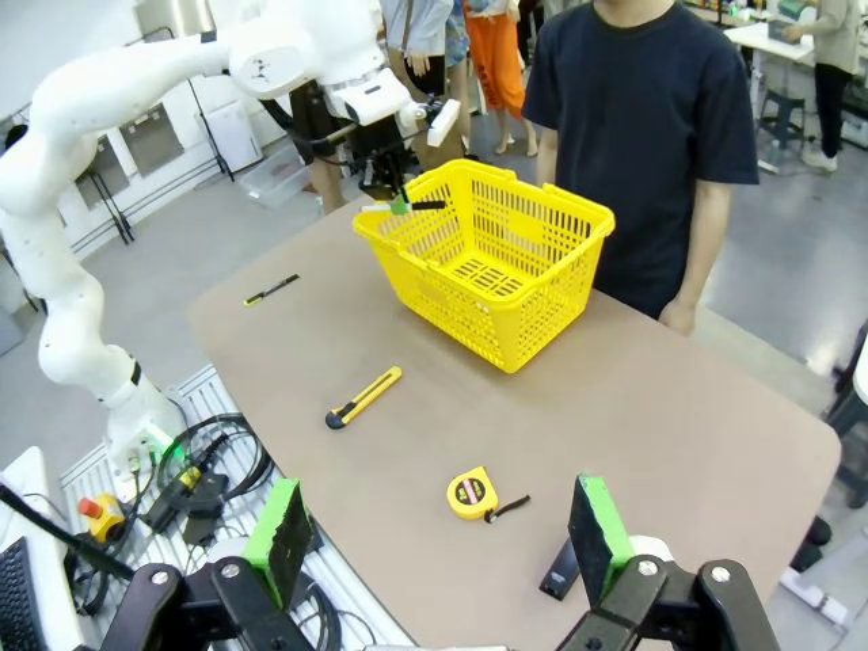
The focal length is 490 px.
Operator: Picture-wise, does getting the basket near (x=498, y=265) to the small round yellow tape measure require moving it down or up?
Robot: Down
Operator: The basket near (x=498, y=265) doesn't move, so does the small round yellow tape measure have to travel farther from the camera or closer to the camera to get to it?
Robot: Farther
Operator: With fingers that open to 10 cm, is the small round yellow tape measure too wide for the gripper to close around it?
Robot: Nope
